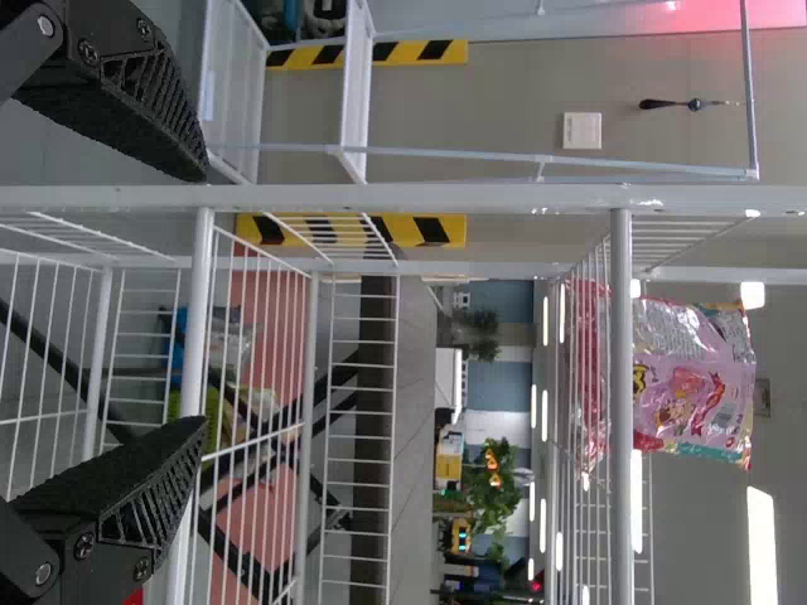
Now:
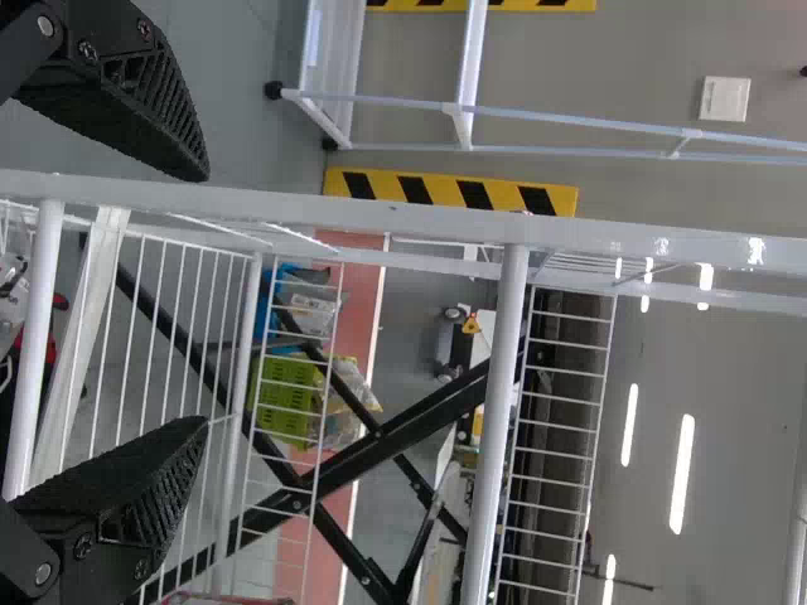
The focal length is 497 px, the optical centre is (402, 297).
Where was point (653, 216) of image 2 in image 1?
[536, 234]
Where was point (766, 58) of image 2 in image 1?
[608, 96]
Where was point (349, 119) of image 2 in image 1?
[253, 168]
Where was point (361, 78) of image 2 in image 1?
[261, 131]
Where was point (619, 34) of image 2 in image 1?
[488, 81]
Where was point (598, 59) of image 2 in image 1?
[473, 103]
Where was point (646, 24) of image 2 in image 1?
[509, 72]
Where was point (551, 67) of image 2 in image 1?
[433, 111]
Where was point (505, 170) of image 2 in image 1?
hidden
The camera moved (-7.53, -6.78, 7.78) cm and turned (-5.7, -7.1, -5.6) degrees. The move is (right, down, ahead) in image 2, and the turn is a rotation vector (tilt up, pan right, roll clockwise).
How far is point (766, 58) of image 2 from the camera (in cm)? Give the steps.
Same point in image 1: (608, 96)
Lens distortion: small
Without the rotation = (608, 96) rotated by (5.7, 7.1, 5.6) degrees = (721, 47)
Shift in x = 721 - 766 = -45 px
Pixels from centre = 721 - 402 = 319 px
Depth = (focal length * move right - pixels from centre * move ahead) / shift = (497 * (-7.53) - 319 * 7.78) / (-45) = (-3742.41 - 2481.82) / (-45) = -6224.23 / (-45) = 138.3 cm
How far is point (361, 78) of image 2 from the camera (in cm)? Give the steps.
Same point in image 1: (261, 131)
Lens distortion: small
Without the rotation = (261, 131) rotated by (5.7, 7.1, 5.6) degrees = (341, 69)
Shift in x = 341 - 361 = -20 px
Pixels from centre = 341 - 402 = -61 px
Depth = (focal length * move right - pixels from centre * move ahead) / shift = (497 * (-7.53) - (-61) * 7.78) / (-20) = (-3742.41 - (-474.58)) / (-20) = -3267.83 / (-20) = 163.4 cm
